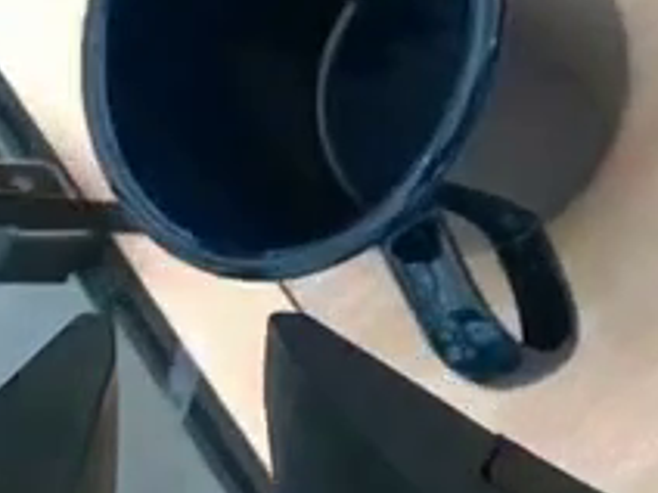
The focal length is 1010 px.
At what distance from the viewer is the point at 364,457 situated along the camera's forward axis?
0.275 feet

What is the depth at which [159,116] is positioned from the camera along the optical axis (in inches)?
9.23

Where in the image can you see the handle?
(488, 286)

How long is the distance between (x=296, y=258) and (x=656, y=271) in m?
0.10

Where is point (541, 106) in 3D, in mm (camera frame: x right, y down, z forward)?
(43, -30, 224)

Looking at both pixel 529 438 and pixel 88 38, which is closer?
pixel 88 38

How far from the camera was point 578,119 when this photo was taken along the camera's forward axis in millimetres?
242

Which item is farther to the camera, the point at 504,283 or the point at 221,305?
the point at 221,305

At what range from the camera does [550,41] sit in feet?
0.73

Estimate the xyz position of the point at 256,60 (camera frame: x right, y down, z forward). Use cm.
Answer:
(-2.0, -4.9, 26.5)

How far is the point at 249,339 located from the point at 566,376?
13.3 cm

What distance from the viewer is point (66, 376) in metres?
0.09

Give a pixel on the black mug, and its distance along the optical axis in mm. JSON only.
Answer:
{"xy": [333, 35], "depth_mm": 283}

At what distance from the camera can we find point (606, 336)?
254 mm

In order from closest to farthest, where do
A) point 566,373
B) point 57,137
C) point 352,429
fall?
point 352,429
point 566,373
point 57,137

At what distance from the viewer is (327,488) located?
3.64 inches

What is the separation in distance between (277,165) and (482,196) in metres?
0.06

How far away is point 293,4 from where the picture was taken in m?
0.27

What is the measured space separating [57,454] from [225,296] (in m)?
0.30
